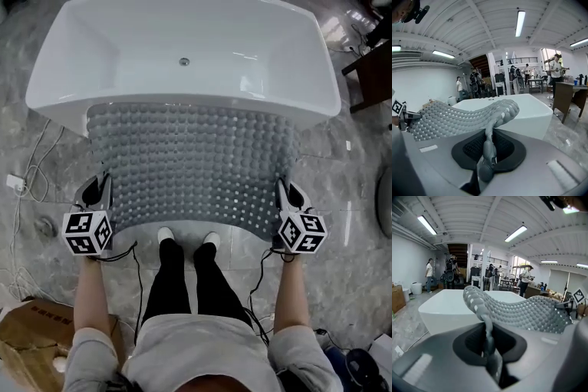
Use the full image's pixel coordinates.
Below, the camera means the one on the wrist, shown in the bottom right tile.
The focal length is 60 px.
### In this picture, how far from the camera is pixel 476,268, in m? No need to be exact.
3.07 metres

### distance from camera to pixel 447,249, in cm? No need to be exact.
273 centimetres

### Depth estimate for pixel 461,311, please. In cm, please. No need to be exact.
44 centimetres

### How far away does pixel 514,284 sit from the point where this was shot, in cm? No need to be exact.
419 centimetres

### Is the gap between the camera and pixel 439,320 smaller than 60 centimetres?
Yes

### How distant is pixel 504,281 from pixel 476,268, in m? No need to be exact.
1.83 metres

